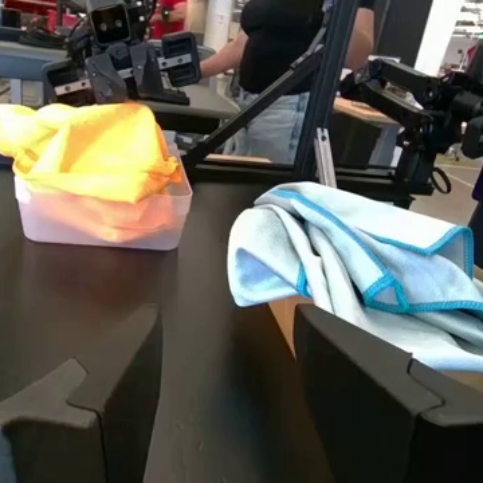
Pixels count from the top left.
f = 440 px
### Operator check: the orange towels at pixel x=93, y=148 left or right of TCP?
left

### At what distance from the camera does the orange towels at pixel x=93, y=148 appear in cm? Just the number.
45.0

